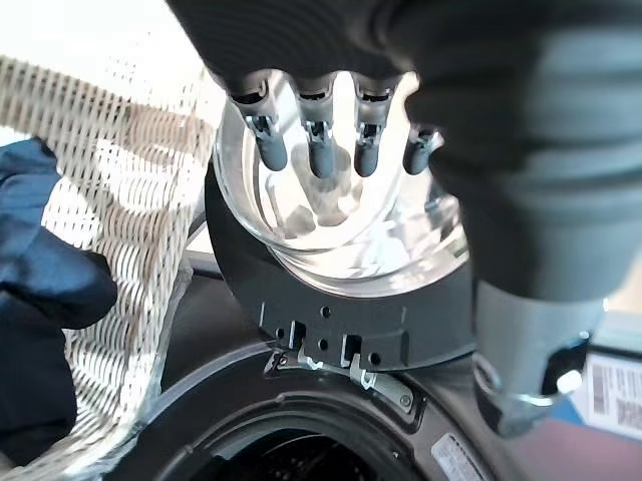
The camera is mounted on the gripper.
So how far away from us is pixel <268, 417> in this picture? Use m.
about 0.360m
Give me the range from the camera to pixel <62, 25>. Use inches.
about 8.4in
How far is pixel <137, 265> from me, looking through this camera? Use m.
about 0.251m
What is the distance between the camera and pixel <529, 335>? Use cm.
about 6.8cm
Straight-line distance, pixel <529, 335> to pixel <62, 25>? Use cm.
about 32.2cm
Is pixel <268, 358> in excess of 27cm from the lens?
yes
